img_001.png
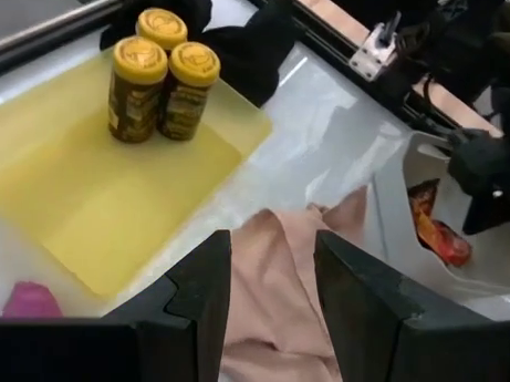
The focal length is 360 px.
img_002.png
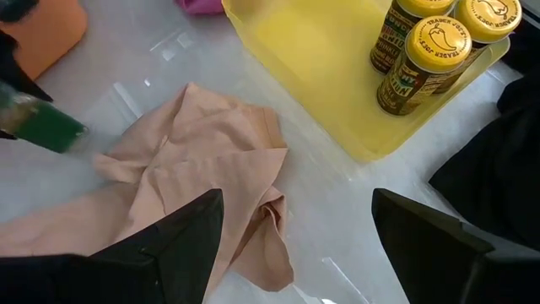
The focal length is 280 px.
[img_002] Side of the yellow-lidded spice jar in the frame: right.
